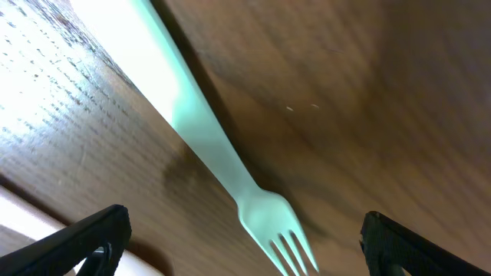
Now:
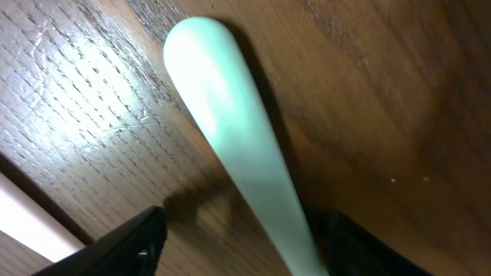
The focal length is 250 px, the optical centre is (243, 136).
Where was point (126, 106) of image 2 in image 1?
[38, 50]
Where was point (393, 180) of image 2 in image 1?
[288, 108]
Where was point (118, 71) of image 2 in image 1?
[24, 14]
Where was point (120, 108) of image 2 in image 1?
[33, 52]
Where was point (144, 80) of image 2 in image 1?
[53, 23]
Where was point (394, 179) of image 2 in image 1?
[289, 107]
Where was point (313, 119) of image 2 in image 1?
[216, 57]
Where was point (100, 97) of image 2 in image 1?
[8, 41]
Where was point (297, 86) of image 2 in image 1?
[198, 26]
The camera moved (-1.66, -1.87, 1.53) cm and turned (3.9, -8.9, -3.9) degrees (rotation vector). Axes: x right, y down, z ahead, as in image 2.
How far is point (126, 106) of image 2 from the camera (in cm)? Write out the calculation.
Same point in image 1: (38, 50)
Lens distortion: small
With the camera's turn undone = (38, 50) rotated by (-3.9, 8.9, 3.9) degrees = (104, 65)
Shift in y = 65 − 106 = -41 px
Pixels from centre = 65 − 136 = -71 px
Depth = (focal length × move down − pixels from centre × move ahead) / shift = (250 × (-1.87) − (-71) × 1.53) / (-41) = (-467.5 − (-108.63)) / (-41) = -358.87 / (-41) = 8.8 cm
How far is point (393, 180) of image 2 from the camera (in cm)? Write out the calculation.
Same point in image 1: (288, 108)
Lens distortion: small
With the camera's turn undone = (288, 108) rotated by (-3.9, 8.9, 3.9) degrees = (331, 129)
Shift in x = 331 − 393 = -62 px
Pixels from centre = 331 − 243 = 88 px
Depth = (focal length × move right − pixels from centre × move ahead) / shift = (250 × (-1.66) − 88 × 1.53) / (-62) = (-415 − 134.64) / (-62) = -549.64 / (-62) = 8.9 cm
